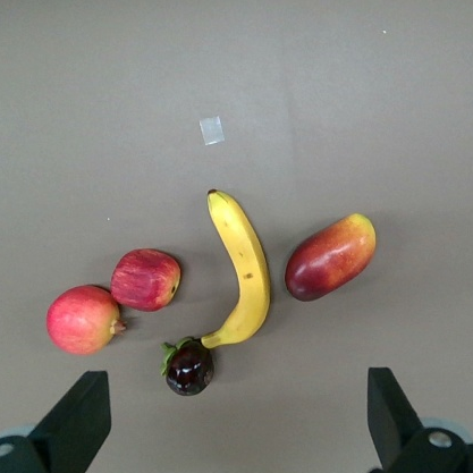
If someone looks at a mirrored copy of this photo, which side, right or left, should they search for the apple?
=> right
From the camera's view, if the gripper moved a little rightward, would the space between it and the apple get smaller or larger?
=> larger
